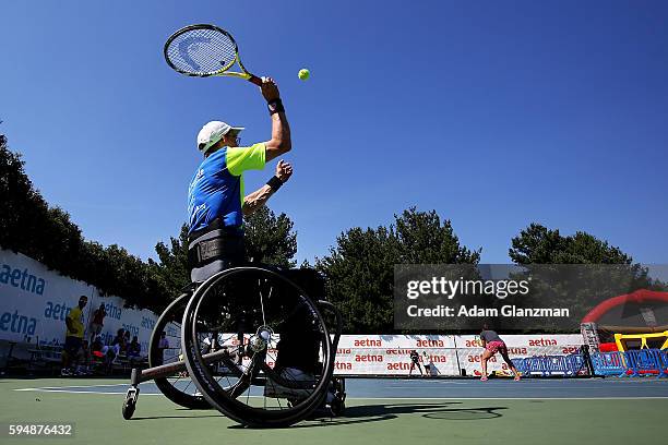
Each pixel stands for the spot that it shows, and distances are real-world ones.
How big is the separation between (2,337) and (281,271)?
14.7m

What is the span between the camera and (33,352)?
593 inches

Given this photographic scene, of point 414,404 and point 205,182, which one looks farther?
point 414,404

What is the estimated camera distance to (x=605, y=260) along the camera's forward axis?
51406 mm

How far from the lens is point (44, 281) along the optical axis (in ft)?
56.3

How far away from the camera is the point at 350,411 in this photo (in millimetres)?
3662

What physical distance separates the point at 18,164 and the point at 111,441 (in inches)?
738

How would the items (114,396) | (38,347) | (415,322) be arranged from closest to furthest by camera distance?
(114,396) → (38,347) → (415,322)

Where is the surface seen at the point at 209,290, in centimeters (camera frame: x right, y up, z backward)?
(-65, -36, -255)

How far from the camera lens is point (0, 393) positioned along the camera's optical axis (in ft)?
17.5

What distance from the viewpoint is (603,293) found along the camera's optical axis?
45.2 meters

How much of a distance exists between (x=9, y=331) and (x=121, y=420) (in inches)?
560

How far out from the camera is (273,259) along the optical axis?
148 ft

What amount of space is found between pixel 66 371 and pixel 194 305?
13.0 metres

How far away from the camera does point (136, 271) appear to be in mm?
29625

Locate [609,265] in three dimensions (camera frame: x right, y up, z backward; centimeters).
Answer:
(2708, -424, -4803)

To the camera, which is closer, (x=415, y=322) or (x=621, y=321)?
(x=621, y=321)

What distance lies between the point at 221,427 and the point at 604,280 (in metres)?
51.0

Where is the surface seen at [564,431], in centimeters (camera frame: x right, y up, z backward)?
(116, -105, -246)

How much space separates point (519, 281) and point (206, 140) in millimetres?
49042

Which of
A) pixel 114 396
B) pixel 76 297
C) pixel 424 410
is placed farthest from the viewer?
pixel 76 297

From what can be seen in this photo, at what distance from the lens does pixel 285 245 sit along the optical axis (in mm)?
47125

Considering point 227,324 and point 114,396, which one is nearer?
point 227,324
